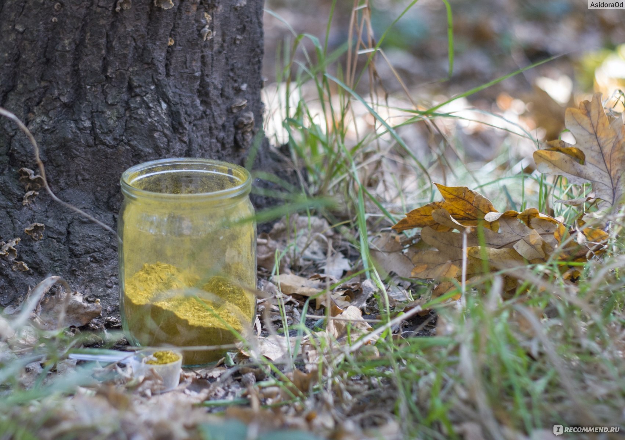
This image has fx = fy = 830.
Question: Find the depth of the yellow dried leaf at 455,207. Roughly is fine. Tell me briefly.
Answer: It's roughly 572 mm from the lens.

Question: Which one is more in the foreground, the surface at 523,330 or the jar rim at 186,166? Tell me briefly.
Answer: It looks like the surface at 523,330 is nearer.

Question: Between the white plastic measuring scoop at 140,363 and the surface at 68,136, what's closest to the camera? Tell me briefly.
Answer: Should be the white plastic measuring scoop at 140,363.

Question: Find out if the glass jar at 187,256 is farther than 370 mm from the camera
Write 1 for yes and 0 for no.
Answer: 1

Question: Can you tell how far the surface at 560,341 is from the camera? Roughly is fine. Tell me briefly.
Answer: Roughly 464 mm.

